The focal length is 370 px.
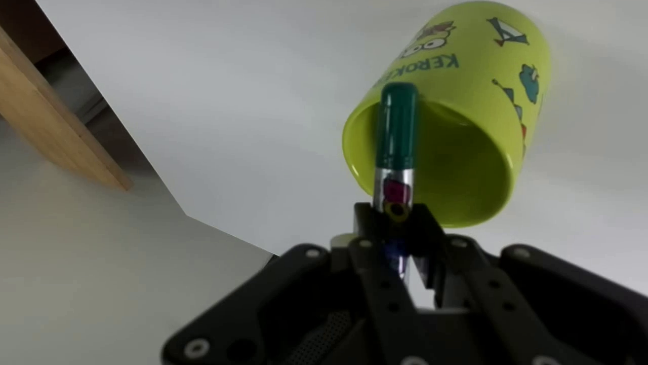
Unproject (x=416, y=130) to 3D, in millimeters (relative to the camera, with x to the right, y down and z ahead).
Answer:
(38, -23, 156)

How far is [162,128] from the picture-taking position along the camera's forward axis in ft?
1.761

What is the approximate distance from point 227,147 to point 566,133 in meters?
0.370

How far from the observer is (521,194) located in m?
0.285

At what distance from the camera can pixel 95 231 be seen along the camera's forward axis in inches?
44.93

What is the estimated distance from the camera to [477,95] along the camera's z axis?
159mm

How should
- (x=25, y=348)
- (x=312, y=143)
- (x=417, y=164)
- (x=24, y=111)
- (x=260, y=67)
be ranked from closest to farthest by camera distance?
(x=417, y=164)
(x=260, y=67)
(x=312, y=143)
(x=25, y=348)
(x=24, y=111)

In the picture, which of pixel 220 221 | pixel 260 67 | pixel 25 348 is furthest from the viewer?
pixel 25 348

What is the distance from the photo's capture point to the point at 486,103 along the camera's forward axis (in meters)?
0.158

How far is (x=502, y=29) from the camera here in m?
0.191

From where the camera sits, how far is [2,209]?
4.119 feet

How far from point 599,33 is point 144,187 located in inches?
50.61

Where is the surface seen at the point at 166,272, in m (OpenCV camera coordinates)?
(-0.443, 0.244, 1.031)

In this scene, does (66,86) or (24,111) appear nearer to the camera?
(24,111)

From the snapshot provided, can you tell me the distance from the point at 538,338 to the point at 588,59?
182 mm

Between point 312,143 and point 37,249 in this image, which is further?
point 37,249

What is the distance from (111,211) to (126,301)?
1.111ft

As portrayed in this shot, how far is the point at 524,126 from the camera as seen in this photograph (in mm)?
168

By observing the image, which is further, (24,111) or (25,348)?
(24,111)

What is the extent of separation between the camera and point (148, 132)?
572 mm

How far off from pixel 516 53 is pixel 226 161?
0.398m

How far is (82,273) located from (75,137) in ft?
1.250

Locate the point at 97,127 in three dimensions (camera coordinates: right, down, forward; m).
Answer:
(-0.930, -0.231, 1.509)
